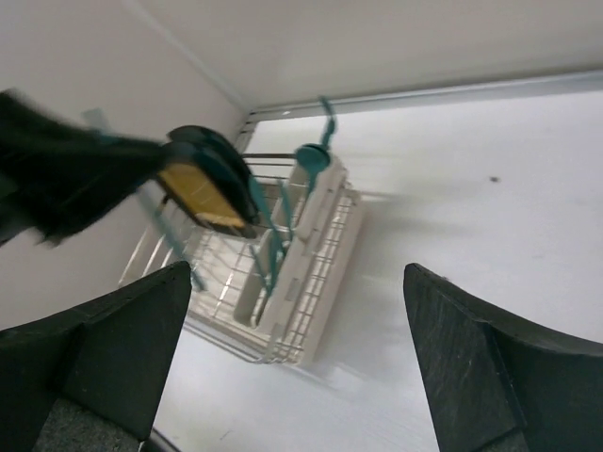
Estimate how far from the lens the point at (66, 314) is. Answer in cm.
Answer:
That's 9.0 cm.
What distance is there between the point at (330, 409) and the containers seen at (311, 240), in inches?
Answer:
Roughly 9.6 in.
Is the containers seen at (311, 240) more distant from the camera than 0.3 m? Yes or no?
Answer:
yes
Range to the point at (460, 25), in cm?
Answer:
The point at (460, 25) sits about 54.3 cm away.
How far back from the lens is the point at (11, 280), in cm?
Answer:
Depth: 64.7 cm.
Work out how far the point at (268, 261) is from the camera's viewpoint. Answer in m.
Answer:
Roughly 0.476 m.
